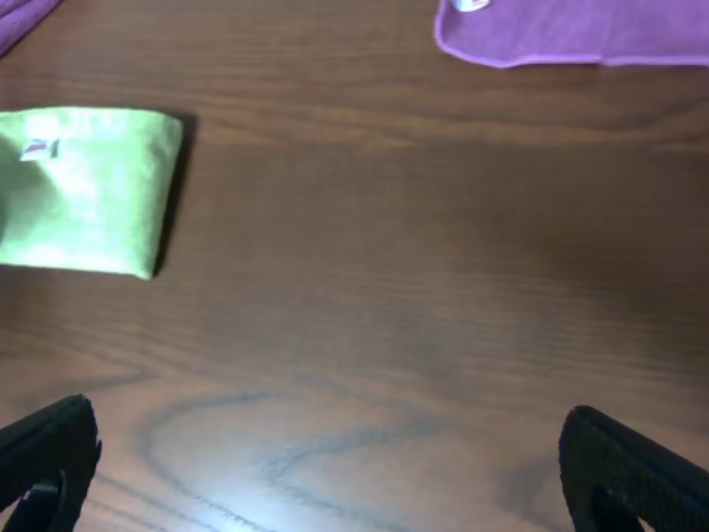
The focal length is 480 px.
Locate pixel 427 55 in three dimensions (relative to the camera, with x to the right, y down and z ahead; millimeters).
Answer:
(53, -155, 355)

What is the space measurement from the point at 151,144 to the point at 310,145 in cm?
11.6

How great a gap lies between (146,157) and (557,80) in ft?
0.951

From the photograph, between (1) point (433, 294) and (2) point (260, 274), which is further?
(2) point (260, 274)

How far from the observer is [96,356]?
335 mm

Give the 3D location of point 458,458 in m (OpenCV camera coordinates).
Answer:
(0.059, 0.109, 0.275)

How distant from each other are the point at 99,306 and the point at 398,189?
23.6 cm

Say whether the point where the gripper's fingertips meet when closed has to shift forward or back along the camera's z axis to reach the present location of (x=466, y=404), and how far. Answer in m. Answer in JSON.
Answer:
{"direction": "forward", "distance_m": 0.188}

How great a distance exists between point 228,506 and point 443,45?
0.335 metres

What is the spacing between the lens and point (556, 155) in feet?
1.034

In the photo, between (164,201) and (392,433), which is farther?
(164,201)

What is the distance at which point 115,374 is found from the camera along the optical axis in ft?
1.078

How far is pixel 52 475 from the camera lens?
0.079 metres

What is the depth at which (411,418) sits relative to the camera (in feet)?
0.936

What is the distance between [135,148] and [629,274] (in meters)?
0.334

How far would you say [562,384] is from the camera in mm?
276

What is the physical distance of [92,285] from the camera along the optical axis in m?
0.353

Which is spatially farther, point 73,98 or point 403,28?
point 73,98

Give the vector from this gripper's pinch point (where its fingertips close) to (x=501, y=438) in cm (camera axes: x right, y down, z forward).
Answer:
(8.8, 6.2, 17.9)

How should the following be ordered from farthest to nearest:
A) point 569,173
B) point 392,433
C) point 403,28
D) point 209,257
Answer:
1. point 403,28
2. point 209,257
3. point 569,173
4. point 392,433

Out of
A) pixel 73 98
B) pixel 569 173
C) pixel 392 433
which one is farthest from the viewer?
pixel 73 98

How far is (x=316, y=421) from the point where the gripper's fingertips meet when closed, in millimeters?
210

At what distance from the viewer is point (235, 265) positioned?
0.335 meters

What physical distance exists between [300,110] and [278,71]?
0.143 ft

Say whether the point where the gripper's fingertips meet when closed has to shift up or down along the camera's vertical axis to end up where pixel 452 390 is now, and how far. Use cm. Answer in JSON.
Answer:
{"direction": "down", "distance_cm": 3.9}

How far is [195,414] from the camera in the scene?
0.310 metres

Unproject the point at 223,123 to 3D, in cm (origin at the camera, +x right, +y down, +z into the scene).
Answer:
(-10.4, -11.3, 37.3)
